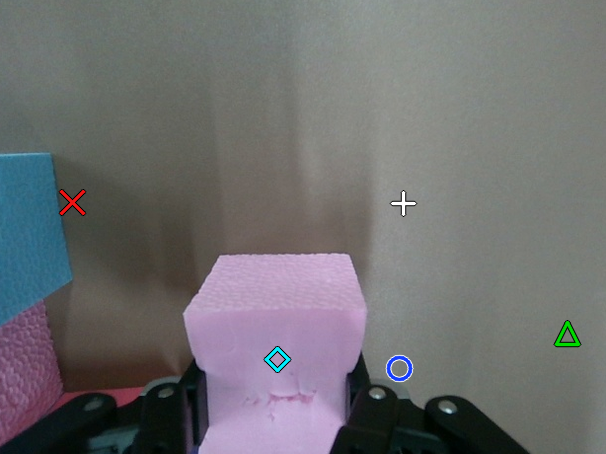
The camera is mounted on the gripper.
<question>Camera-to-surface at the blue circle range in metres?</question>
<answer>~0.193 metres.</answer>
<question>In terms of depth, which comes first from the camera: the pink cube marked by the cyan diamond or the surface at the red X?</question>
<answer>The pink cube marked by the cyan diamond.</answer>
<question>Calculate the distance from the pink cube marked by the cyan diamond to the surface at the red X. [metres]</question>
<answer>~0.118 metres.</answer>
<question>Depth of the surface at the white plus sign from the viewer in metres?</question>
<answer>~0.174 metres.</answer>
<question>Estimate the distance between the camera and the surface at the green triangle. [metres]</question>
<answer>~0.192 metres.</answer>
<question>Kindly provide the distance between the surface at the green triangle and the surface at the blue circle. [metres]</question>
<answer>~0.088 metres.</answer>
